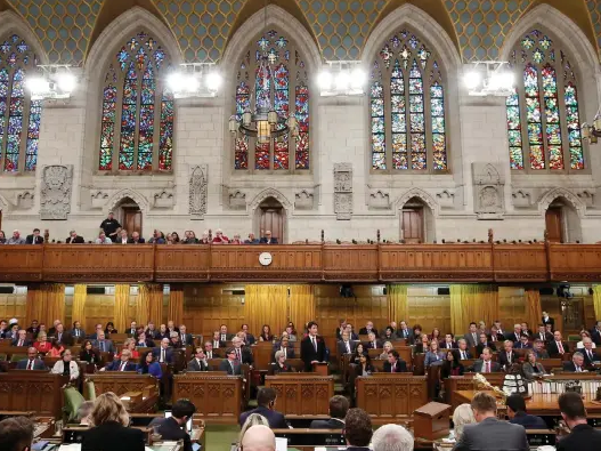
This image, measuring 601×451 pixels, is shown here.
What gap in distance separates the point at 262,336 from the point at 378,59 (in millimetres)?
9551

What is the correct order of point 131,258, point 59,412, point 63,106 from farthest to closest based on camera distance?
point 63,106 → point 131,258 → point 59,412

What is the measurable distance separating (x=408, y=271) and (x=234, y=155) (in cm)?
645

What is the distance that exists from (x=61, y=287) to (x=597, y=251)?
518 inches

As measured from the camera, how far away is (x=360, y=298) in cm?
1428

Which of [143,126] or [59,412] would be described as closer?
[59,412]

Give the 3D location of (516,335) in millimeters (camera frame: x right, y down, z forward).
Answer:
(4442, 2260, 11479)

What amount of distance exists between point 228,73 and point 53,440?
13.3 meters

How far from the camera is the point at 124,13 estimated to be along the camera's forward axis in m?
16.4

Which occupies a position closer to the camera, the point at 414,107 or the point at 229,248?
the point at 229,248

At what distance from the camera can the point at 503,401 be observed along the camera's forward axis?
6.59m

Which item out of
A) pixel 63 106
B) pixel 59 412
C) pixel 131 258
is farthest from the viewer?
pixel 63 106

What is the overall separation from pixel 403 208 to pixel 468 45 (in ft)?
16.5

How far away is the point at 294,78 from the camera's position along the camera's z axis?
16676 millimetres

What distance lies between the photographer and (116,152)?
1634 centimetres

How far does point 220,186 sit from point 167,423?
11.3 m

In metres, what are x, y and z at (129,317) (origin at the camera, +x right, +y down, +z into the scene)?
(-4.36, 2.35, 13.81)

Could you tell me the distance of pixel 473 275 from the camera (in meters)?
13.3

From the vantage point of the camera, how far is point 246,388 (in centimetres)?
937

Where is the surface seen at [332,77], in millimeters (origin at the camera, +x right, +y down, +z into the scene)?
(875, -4100, 15189)

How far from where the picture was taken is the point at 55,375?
8354 millimetres

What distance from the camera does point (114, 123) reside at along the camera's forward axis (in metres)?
16.5
